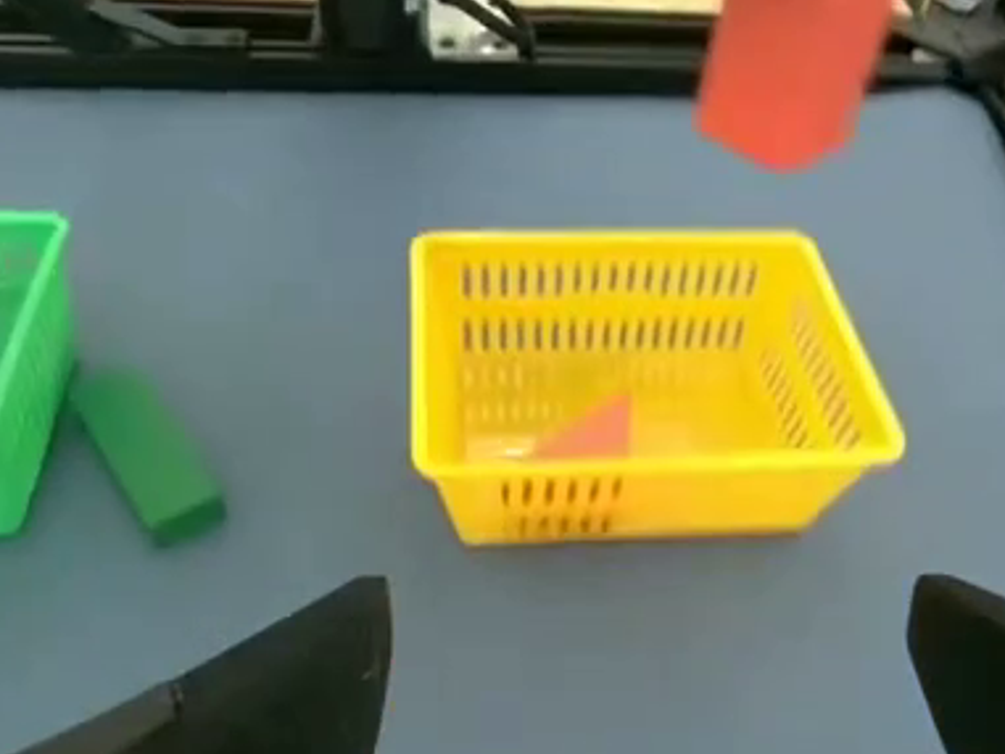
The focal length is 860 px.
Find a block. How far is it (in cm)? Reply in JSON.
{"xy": [162, 475], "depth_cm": 28.2}
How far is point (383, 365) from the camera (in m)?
0.341
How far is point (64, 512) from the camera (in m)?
0.286
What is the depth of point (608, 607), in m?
0.283
